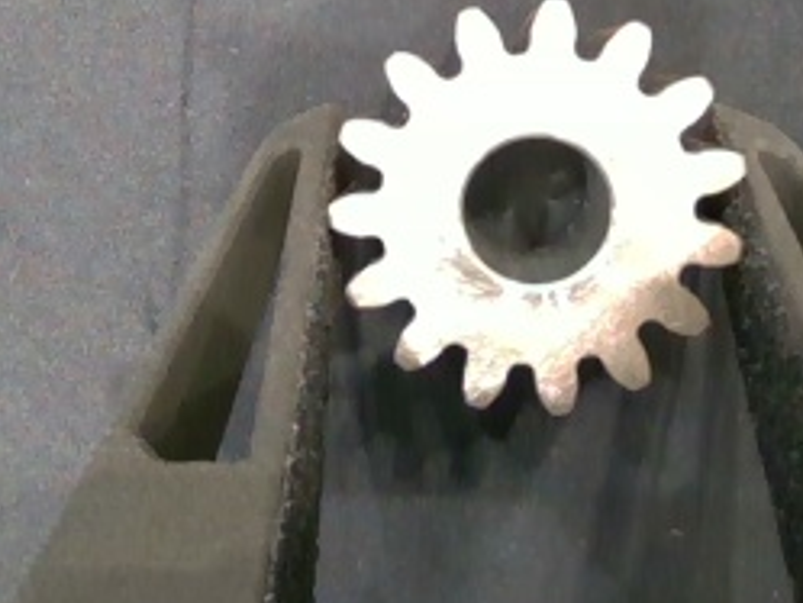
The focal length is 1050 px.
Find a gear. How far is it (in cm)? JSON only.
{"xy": [533, 224], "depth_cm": 11.9}
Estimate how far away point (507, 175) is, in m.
0.12
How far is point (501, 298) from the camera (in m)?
0.11
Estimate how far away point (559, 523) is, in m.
0.14
